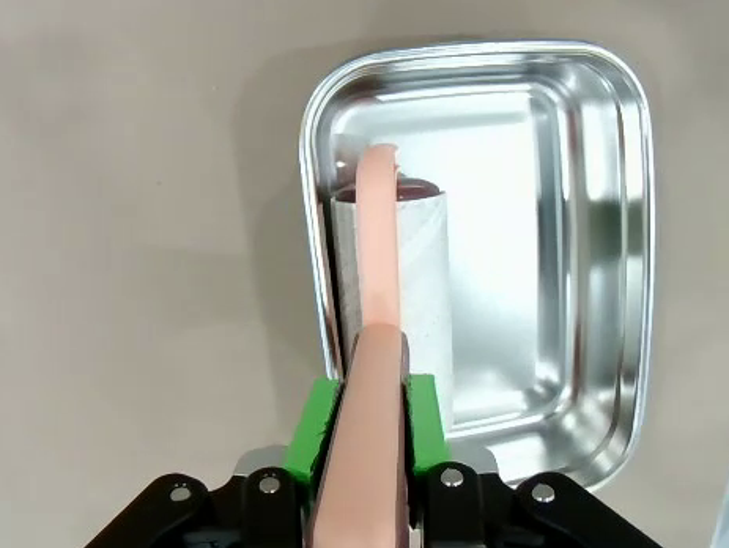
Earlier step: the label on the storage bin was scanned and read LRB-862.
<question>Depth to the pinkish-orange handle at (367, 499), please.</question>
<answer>~10.3 cm</answer>
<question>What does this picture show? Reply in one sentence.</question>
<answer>A gripper with green pads holds a long pinkish-orange object over a shiny metal tray that has a pale cardboard-like tube inside it.</answer>
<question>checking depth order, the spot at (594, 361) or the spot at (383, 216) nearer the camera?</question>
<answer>The spot at (383, 216)</answer>
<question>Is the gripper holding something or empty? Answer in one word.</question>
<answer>Holding</answer>
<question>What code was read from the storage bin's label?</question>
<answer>The storage bin's label read LRB-862.</answer>
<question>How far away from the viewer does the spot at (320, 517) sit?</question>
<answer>~10.0 cm</answer>
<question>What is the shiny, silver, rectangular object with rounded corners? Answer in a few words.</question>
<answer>A metal tray</answer>
